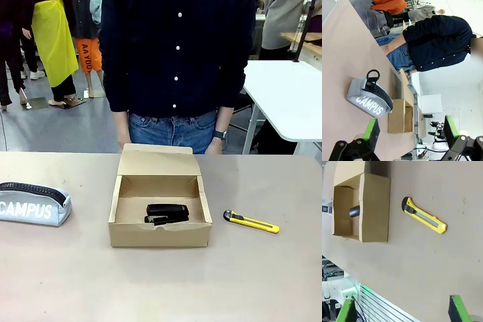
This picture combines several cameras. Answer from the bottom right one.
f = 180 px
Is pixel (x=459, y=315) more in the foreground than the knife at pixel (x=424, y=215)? Yes.
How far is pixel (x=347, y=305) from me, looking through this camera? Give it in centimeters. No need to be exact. 12 centimeters.
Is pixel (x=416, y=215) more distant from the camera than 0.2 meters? Yes.
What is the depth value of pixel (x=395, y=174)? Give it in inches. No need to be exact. 18 inches.
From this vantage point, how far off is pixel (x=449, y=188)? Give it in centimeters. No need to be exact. 33 centimeters.
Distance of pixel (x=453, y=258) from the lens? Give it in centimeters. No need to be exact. 34 centimeters.
